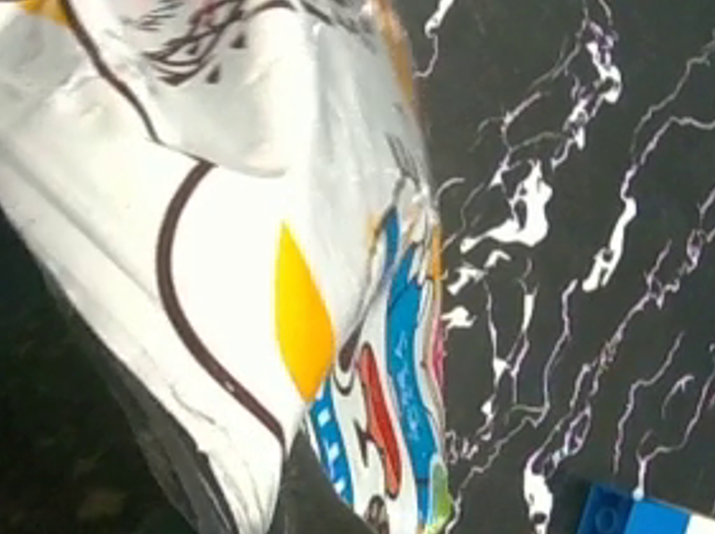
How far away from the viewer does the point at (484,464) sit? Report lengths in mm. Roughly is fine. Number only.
489
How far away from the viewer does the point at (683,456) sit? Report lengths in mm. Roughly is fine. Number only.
545
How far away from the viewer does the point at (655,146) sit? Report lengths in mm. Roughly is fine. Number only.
520
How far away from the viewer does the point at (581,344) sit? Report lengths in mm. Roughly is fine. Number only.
509
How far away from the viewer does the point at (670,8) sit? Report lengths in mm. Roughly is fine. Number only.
518
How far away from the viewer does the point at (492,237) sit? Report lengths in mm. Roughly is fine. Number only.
481
